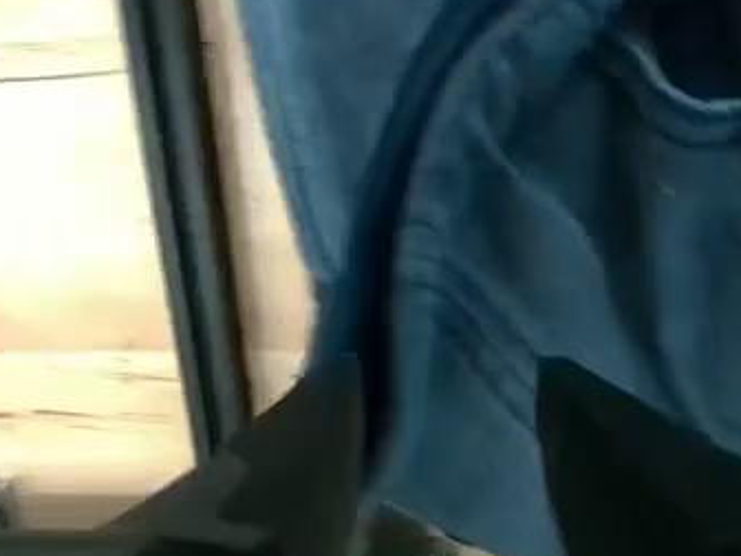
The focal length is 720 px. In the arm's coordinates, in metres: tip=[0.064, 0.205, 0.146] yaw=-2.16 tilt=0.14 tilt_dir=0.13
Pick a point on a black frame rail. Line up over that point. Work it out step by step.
Black frame rail: at (162, 197)
Where the gripper would land: (468, 222)
Offset right in the picture ≈ -0.108 m
Offset up in the picture ≈ 0.011 m
Picture right, in the arm's axes = (cos(yaw), sin(yaw)) = (cos(-2.16), sin(-2.16)) = (-0.556, -0.831)
Picture up, in the arm's axes = (-sin(yaw), cos(yaw)) = (0.831, -0.556)
Move = offset right * picture right + offset up * picture up = -0.108 * (-0.556, -0.831) + 0.011 * (0.831, -0.556) = (0.069, 0.084) m
Target = tip + move = (0.064, 0.205) + (0.069, 0.084) = (0.133, 0.289) m
Distance to move = sqrt(0.069^2 + 0.084^2) = 0.109 m
Lined up before the move (within 0.02 m)? 0.109 >= 0.02, so no
